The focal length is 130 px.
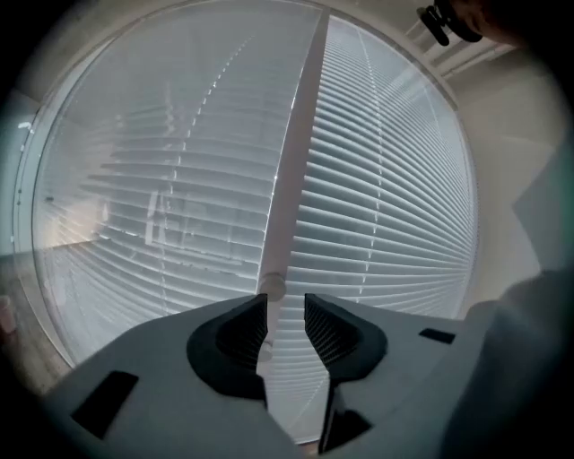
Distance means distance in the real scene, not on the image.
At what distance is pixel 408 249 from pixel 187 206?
1.392 ft

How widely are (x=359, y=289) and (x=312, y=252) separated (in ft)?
0.40

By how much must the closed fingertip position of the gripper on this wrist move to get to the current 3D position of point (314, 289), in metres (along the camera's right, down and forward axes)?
(0.034, 0.042, 0.092)

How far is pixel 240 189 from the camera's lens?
17.5 cm

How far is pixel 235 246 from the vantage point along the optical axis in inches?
6.94

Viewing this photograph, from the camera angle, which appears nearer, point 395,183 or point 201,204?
point 201,204

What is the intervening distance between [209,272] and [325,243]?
0.573ft

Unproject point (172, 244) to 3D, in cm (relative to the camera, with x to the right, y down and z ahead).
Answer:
(-16.5, 2.2, 15.9)

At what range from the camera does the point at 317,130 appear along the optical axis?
19.2cm

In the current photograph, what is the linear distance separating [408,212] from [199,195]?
0.39 m

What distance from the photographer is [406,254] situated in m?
0.24

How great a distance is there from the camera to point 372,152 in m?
0.21

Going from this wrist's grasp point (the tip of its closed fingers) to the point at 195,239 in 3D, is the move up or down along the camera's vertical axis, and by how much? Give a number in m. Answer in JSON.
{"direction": "up", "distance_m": 0.039}

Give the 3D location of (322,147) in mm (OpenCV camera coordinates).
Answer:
(56, -132, 195)

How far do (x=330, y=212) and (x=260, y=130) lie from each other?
164mm

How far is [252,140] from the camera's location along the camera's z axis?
0.570ft

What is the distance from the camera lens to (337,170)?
0.20 meters

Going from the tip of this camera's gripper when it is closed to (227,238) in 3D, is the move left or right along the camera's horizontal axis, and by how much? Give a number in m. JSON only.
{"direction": "left", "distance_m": 0.090}

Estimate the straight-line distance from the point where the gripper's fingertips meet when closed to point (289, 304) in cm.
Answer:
10.7

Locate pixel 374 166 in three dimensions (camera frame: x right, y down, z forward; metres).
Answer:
(0.162, -0.118, 0.216)

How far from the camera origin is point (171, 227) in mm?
159

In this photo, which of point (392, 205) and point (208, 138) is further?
point (392, 205)

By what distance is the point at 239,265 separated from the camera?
0.18 m

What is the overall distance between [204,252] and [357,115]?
1.202ft
